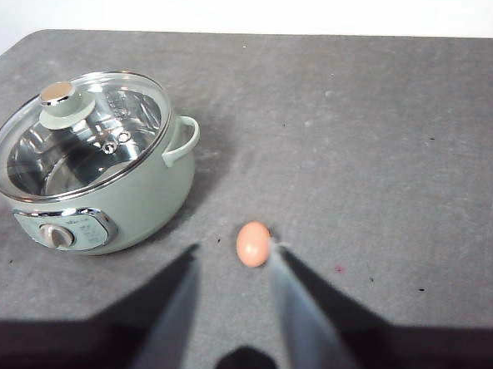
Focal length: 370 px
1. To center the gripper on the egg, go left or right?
right
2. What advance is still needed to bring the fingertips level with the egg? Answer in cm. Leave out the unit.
29.2
